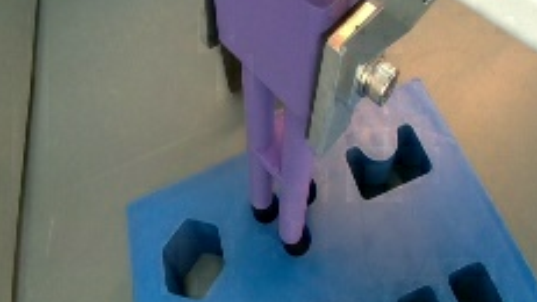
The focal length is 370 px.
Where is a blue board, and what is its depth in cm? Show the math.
Location: (412, 263)
Edges: (133, 262), (524, 262)
Apparent size = 524 − 133 = 391 px
Physical size ≈ 23.9 cm
Distance from the camera = focal length × physical size ÷ apparent size = 370 × 23.9 ÷ 391 = 22.6 cm
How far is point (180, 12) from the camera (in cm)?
41.6
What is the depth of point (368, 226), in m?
0.231
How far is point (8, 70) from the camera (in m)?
0.382
